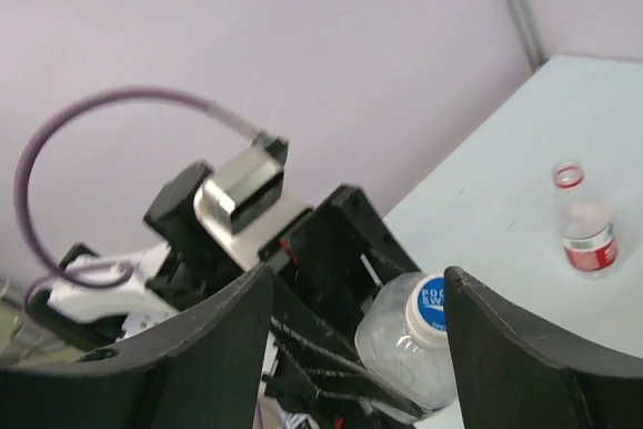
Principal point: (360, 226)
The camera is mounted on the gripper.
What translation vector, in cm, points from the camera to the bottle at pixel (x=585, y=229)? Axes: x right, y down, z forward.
(26.0, 0.4, 49.7)
